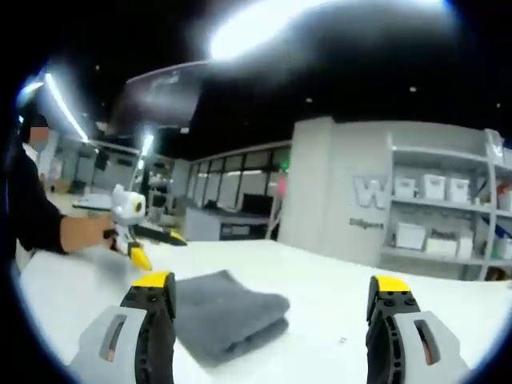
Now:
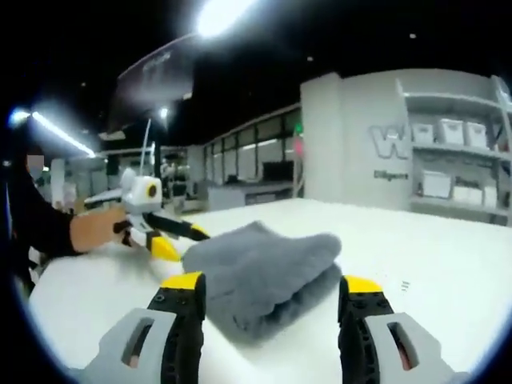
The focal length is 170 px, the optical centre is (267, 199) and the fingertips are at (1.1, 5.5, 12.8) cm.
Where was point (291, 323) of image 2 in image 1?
[244, 356]
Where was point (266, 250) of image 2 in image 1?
[229, 298]
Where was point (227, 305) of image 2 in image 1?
[197, 336]
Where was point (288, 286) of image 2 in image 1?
[243, 329]
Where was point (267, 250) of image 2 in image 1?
[230, 299]
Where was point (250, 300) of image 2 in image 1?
[215, 337]
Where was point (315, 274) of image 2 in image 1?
[266, 323]
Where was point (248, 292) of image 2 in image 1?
[213, 331]
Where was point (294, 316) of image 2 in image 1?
[246, 352]
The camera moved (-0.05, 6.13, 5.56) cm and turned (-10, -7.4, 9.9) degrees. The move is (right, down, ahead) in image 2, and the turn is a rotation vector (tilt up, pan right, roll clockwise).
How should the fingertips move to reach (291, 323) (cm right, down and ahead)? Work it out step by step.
Same point in image 1: (244, 356)
Lens distortion: too large to triangulate
Estimated depth: about 14.8 cm
Right of the camera: about 2.7 cm
Down from the camera: about 13.6 cm
Offset = (right, down, depth) - fingertips = (2.7, 13.6, 14.8) - (1.1, 5.5, 12.8) = (1.6, 8.1, 2.0) cm
Is that point where the fingertips would close? no
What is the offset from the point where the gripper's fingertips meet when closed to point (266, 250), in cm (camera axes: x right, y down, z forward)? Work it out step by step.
Same point in image 1: (229, 298)
Lens distortion: too large to triangulate
Estimated depth: about 21.7 cm
Right of the camera: about -0.1 cm
Down from the camera: about 6.7 cm
Offset = (right, down, depth) - fingertips = (-0.1, 6.7, 21.7) - (1.1, 5.5, 12.8) = (-1.2, 1.2, 8.9) cm
Is that point where the fingertips would close? no
